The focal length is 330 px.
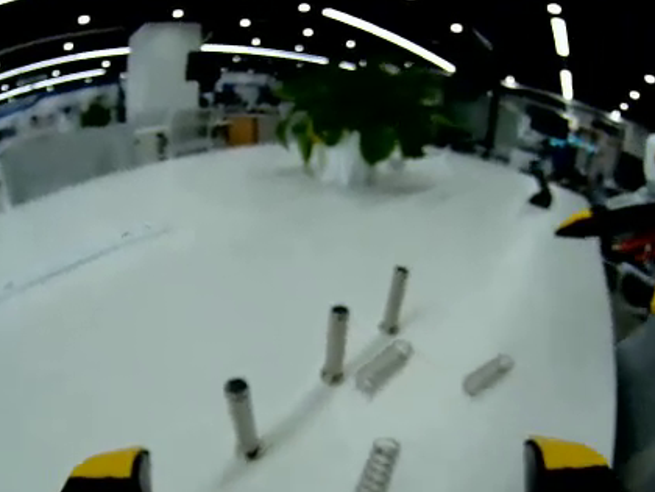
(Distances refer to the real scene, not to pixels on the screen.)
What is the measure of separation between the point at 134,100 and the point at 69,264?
15.819ft

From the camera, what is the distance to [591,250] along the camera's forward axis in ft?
1.79

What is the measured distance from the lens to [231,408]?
0.14 m

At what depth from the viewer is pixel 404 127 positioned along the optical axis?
65.6cm

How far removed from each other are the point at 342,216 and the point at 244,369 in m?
0.35

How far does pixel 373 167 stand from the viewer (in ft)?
2.41

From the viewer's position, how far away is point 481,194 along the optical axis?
2.669 ft

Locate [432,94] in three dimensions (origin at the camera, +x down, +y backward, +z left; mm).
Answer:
(-322, -618, -213)

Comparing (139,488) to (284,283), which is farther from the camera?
(284,283)

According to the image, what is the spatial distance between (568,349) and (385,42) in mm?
6121

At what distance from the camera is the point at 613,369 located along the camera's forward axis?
22.4 cm

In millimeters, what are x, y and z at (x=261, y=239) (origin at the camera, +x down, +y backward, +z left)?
(-9, -424, 85)

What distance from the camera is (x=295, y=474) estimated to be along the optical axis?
0.15 m

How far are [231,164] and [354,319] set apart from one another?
732mm

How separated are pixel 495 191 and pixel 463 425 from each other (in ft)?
2.84

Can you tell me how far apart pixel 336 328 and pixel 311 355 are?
5.6cm

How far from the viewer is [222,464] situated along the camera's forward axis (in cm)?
14.8

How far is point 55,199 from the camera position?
0.63 meters

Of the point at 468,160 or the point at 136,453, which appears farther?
the point at 468,160

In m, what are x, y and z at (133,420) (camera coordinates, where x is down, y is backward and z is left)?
(0.106, -0.163, 0.126)

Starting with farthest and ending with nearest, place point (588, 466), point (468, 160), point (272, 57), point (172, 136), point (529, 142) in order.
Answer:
point (272, 57) > point (529, 142) > point (172, 136) > point (468, 160) > point (588, 466)

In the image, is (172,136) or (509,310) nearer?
(509,310)

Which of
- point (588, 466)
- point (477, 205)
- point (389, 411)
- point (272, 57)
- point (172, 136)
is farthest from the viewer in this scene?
point (272, 57)
